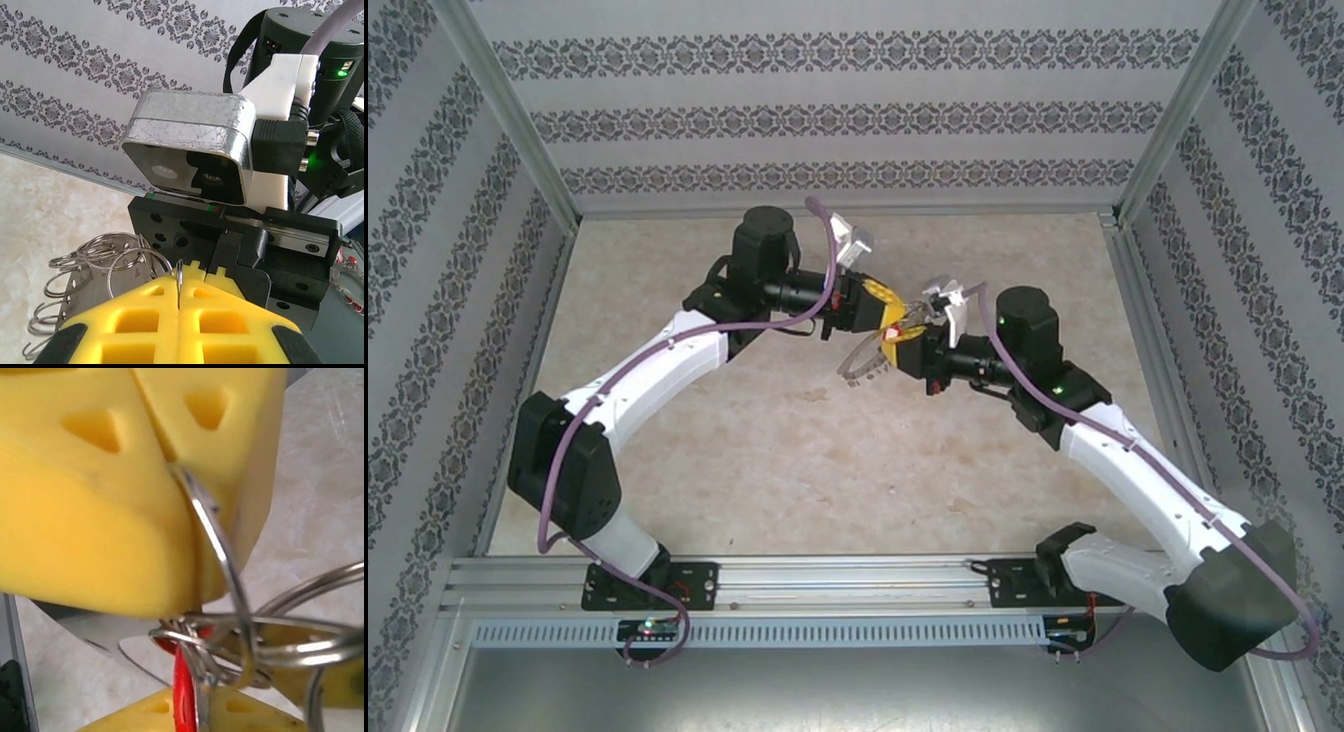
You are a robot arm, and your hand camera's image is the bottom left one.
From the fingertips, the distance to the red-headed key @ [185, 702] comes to 2.4cm.
